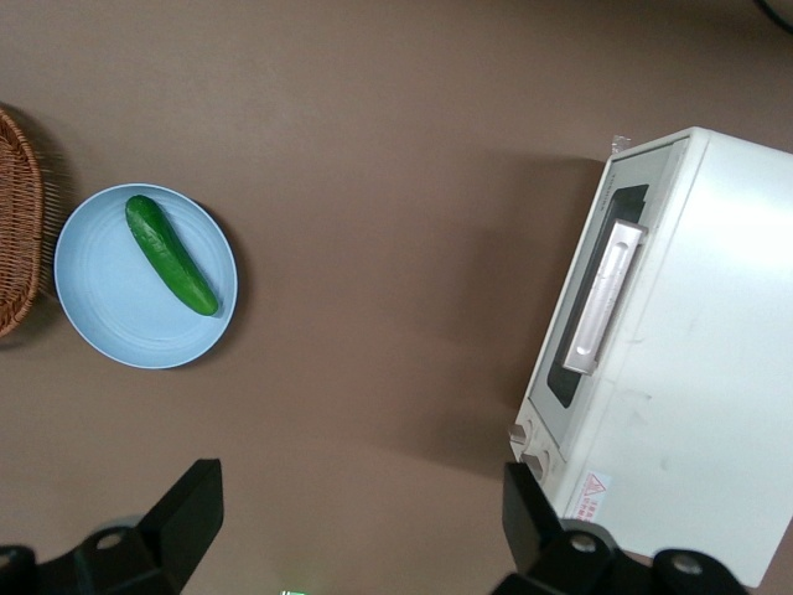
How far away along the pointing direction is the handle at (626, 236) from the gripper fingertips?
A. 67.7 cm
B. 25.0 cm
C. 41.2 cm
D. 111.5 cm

B

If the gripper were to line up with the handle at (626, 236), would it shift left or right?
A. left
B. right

B

